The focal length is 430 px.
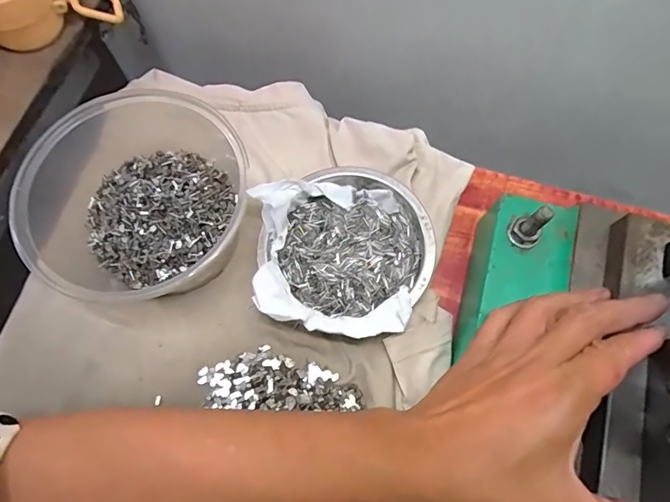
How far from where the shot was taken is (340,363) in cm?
30.0

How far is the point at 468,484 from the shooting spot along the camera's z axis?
0.621 feet

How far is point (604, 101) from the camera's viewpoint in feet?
1.315

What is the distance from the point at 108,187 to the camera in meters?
0.313

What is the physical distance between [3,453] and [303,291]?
0.186m

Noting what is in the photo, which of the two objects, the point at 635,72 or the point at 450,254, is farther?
the point at 635,72

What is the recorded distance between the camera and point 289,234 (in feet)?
1.068

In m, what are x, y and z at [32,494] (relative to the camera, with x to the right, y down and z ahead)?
(-0.131, 0.105, 0.188)

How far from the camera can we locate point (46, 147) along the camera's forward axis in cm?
27.2

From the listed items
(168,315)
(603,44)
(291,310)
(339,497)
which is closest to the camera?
(339,497)

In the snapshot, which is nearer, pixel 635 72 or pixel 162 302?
pixel 162 302

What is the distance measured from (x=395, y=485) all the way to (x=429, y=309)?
5.12 inches

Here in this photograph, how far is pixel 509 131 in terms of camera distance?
43.4cm

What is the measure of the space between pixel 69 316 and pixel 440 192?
0.290 m

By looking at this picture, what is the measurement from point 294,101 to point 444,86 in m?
0.148

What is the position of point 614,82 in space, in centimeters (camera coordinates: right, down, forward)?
(25.1, -15.1, 39.0)

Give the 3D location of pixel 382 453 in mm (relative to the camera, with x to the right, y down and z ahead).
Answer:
(22, 94, 202)

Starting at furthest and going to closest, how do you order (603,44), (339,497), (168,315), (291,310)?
(603,44) > (168,315) > (291,310) > (339,497)

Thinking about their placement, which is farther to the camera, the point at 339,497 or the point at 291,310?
the point at 291,310

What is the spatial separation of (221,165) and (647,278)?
11.22 inches

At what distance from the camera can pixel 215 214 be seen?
0.306 metres

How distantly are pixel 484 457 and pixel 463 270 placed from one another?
16.7cm

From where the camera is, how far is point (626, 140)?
41.1 centimetres
